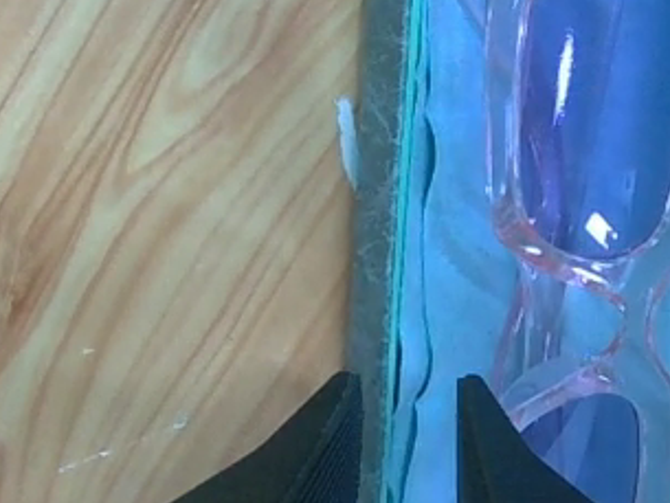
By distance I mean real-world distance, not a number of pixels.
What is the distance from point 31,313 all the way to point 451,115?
2.85 inches

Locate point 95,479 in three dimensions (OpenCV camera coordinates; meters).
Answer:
(-0.039, 0.038, 0.161)

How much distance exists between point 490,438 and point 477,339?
0.052 metres

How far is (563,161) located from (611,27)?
23 mm

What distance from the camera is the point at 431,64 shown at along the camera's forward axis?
15.0 cm

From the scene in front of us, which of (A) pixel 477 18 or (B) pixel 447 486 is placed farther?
(B) pixel 447 486

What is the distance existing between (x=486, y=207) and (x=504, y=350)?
25mm

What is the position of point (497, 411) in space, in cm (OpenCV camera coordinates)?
(2.2, 2.1, 12.4)

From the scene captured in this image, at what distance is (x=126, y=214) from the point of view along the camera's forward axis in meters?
0.153

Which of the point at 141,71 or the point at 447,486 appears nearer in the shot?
the point at 141,71

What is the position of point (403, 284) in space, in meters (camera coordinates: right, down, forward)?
(0.012, 0.005, 0.157)

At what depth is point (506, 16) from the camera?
0.490 feet

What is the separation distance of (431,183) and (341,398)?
41 millimetres

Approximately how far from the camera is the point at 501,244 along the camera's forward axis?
15.8 cm

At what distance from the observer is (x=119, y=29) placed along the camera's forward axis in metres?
0.146

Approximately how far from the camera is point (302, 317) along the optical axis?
16.9 cm

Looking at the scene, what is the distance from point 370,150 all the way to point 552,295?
0.039 metres

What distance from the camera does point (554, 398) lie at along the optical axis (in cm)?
16.2

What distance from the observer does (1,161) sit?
144 millimetres

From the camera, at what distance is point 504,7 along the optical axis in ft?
0.489
